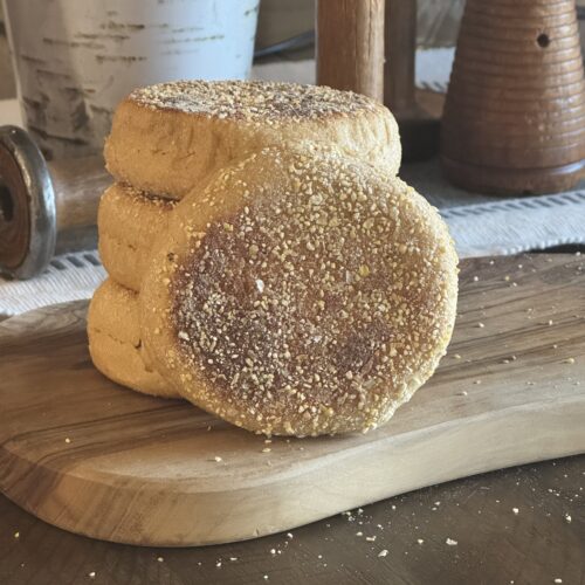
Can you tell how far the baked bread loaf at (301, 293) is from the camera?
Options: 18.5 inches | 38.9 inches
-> 18.5 inches
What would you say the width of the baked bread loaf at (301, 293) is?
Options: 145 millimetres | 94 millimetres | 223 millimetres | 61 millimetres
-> 94 millimetres
